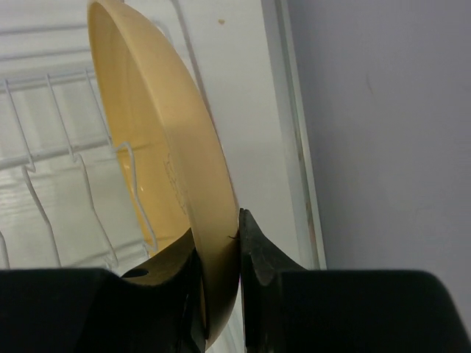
Operator: How far laterally do the gripper fingers have to travel to be aligned with the tan plate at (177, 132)? Tell me briefly.
Robot: Just about 1.4 cm to the left.
